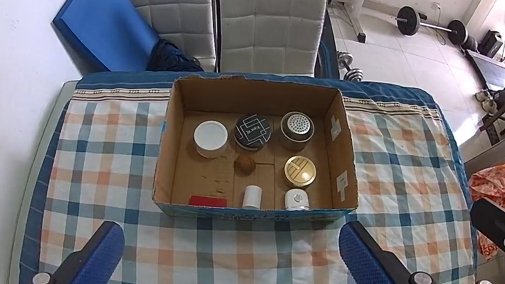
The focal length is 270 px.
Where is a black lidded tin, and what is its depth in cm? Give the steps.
Pixel: (253, 131)
Opposite edges: (245, 117), (260, 147)
Apparent size = sqrt((260 - 245)^2 + (147 - 117)^2) = 34 px
Actual size: about 7.0 cm
Depth = focal length * actual size / apparent size = 270 * 7.0 / 34 = 55.6 cm
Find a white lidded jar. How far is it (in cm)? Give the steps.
Pixel: (211, 138)
Opposite edges: (211, 120), (211, 157)
Apparent size = 157 - 120 = 37 px
Actual size: about 7.4 cm
Depth = focal length * actual size / apparent size = 270 * 7.4 / 37 = 54.0 cm
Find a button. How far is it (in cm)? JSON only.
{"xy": [297, 200], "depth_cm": 46.7}
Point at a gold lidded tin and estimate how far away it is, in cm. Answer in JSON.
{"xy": [300, 171], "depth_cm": 48.9}
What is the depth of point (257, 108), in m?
0.563
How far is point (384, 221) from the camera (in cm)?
46.9
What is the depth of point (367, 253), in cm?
8.6
